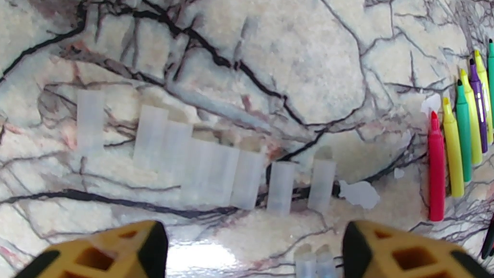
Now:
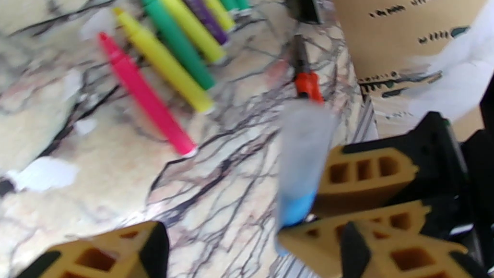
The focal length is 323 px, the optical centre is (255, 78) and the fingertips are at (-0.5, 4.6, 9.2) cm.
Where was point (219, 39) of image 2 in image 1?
[483, 148]
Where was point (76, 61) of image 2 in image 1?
[413, 124]
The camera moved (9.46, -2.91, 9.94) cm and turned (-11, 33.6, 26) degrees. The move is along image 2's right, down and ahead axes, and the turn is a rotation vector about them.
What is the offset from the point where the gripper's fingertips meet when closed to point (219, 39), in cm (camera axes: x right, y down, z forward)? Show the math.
In image 1: (483, 148)
Lens distortion: too large to triangulate
Depth by eye ≈ 30.9 cm
Right of the camera = (x - centre x) * depth / focal length = (219 - 255) * 30.9 / 323 = -3.4 cm
Down from the camera = (y - centre y) * depth / focal length = (39 - 78) * 30.9 / 323 = -3.7 cm
From the fingertips = (right, down, depth) - fingertips = (-3.4, -3.7, 30.9) - (-0.5, 4.6, 9.2) = (-2.9, -8.3, 21.7) cm
Is that point where the fingertips would close? no
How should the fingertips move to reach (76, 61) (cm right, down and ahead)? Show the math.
In image 1: (413, 124)
Lens distortion: too large to triangulate
Depth by eye ≈ 19.7 cm
Right of the camera ≈ -12.5 cm
Down from the camera ≈ -1.2 cm
From the fingertips = (right, down, depth) - fingertips = (-12.5, -1.2, 19.7) - (-0.5, 4.6, 9.2) = (-12.0, -5.8, 10.5) cm
Is that point where the fingertips would close? no
